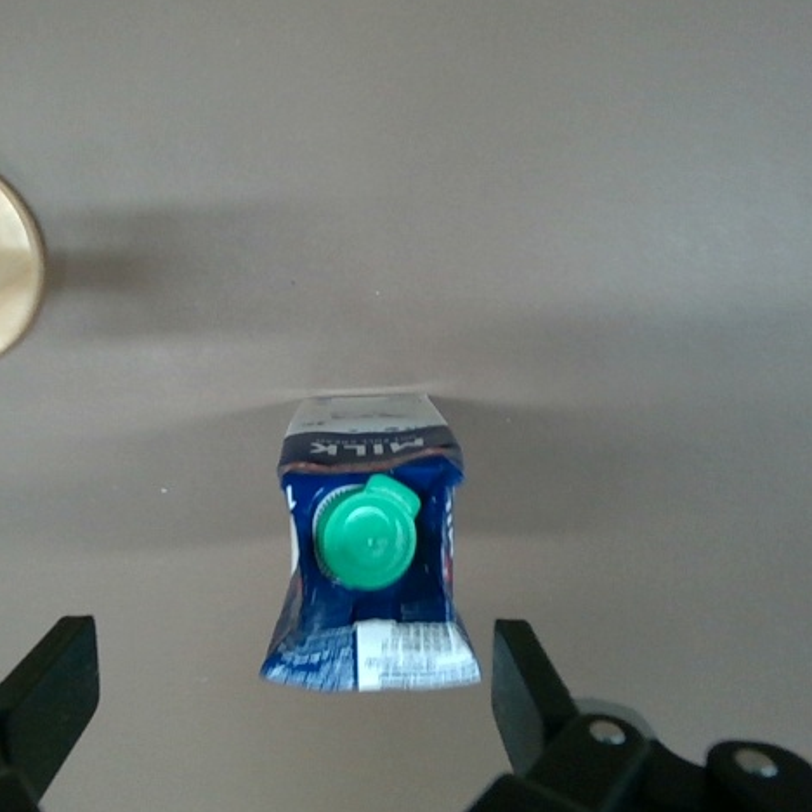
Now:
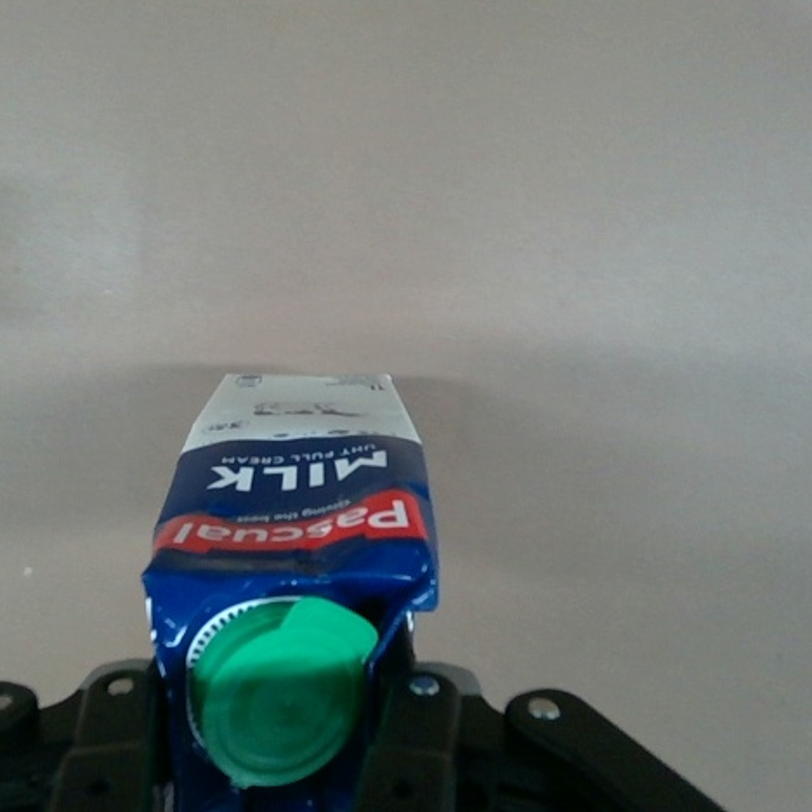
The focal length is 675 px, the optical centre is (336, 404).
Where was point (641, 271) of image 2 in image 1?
out of view
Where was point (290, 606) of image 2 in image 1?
moved
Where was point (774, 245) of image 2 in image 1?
out of view
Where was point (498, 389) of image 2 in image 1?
[755, 340]
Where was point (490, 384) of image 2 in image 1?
[746, 336]
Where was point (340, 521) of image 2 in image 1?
moved
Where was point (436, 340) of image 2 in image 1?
[689, 301]
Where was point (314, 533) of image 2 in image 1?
moved
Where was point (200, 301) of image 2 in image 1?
[462, 292]
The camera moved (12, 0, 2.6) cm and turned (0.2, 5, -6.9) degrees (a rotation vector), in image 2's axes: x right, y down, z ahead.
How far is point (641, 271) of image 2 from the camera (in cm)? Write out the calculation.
Match in image 1: out of view, so can't triangulate
Estimated depth: about 37.9 cm
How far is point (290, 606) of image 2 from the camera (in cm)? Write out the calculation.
Match in image 1: it moved, so can't triangulate
Estimated depth: about 11.7 cm
